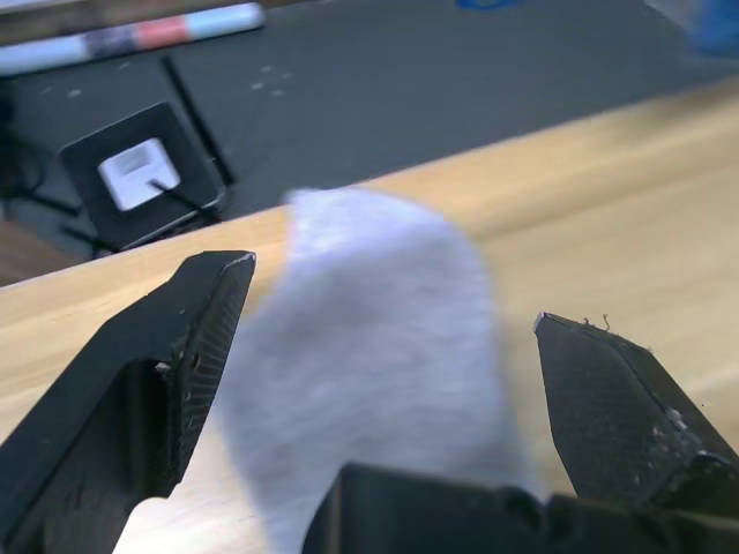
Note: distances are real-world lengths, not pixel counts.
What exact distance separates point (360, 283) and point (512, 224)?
0.187 ft

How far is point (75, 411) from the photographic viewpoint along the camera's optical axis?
57mm

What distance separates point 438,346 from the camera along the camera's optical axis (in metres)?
0.145

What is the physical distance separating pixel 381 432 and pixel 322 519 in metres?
0.087

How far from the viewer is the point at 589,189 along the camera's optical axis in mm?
160

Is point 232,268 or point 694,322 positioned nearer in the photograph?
point 232,268

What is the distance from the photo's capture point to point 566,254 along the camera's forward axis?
0.154 m

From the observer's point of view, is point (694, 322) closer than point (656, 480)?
No

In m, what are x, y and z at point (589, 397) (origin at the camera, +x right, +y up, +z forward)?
(0.041, -0.022, 0.084)

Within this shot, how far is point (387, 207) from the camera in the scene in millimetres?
166

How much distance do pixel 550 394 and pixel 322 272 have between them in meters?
0.083

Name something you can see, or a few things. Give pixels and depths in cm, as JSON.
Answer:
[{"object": "sock", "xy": [370, 335], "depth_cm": 14.8}]

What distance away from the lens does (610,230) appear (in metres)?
0.155

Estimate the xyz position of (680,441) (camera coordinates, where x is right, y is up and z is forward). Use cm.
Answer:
(4.4, -2.3, 6.3)

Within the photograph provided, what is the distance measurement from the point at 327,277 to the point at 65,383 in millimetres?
99

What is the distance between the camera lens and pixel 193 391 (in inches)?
2.77

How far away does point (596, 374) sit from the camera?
0.083 meters
